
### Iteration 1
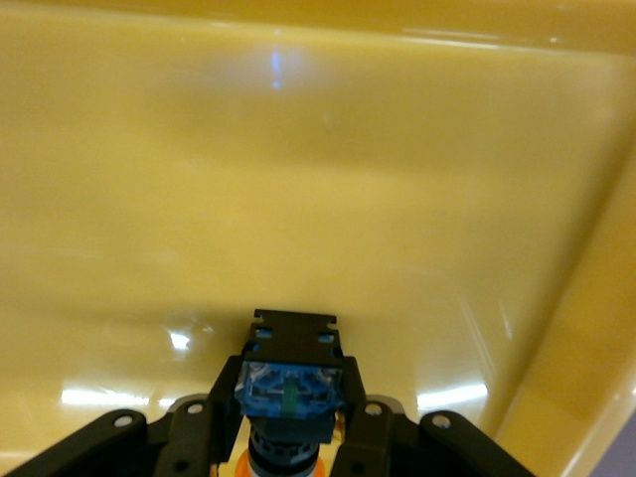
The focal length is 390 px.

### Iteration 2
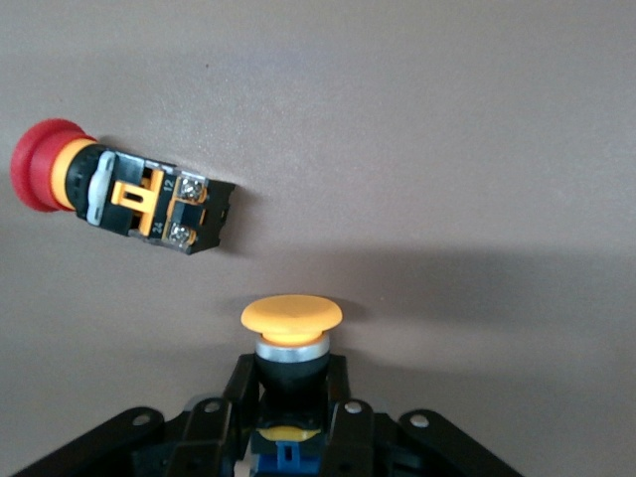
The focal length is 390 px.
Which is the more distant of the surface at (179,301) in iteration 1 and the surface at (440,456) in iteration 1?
The surface at (179,301) in iteration 1
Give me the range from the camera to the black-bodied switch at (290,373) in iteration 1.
12.5 cm
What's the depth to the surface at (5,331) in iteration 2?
18.7 cm
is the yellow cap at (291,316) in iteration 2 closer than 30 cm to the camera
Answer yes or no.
Yes
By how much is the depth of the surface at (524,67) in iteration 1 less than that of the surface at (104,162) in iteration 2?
2.8 cm
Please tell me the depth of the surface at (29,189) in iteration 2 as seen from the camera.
14.7 cm
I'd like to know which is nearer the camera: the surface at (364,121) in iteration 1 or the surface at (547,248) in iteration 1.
The surface at (364,121) in iteration 1
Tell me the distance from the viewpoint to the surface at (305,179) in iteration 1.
12.5 cm
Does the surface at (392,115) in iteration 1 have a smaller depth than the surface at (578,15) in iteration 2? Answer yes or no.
Yes
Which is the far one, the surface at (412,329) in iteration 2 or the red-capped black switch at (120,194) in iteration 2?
The surface at (412,329) in iteration 2
